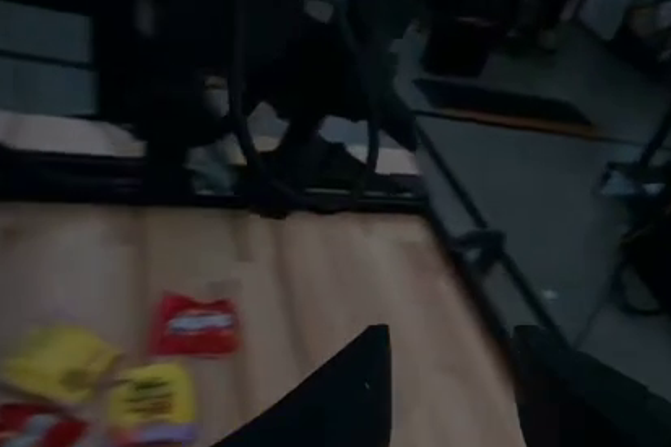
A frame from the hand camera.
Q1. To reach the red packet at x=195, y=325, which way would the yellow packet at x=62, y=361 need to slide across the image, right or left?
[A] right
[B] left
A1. [A]

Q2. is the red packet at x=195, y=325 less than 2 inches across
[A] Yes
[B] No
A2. [B]

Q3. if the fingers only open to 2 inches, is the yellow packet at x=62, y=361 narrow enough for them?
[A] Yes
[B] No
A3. [B]

